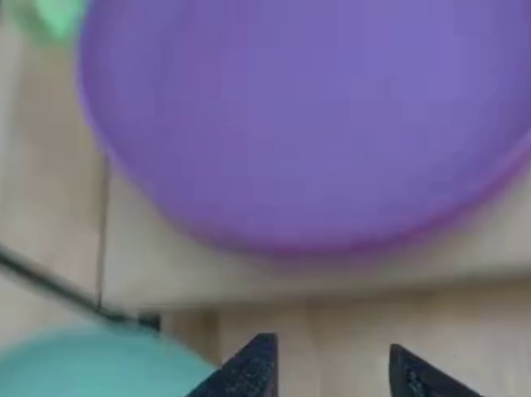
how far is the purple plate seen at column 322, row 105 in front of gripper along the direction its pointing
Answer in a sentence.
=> For the fingertips to be even with the purple plate seen at column 322, row 105, the arm must advance 0.133 m.
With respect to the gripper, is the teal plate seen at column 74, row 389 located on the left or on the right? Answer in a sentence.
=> In this image, the teal plate seen at column 74, row 389 sits on the gripper's left.
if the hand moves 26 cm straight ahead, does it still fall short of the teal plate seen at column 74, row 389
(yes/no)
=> No
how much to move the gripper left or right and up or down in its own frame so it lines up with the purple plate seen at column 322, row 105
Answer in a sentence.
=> The in-plane displacement from the gripper axis to the purple plate seen at column 322, row 105 amounts to 0.008 m right and 0.040 m up.
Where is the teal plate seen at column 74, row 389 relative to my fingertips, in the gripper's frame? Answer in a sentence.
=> The TCP reaches the teal plate seen at column 74, row 389 after a tool-frame translation of 0.110 m left, 0.092 m down and 0.119 m forward.
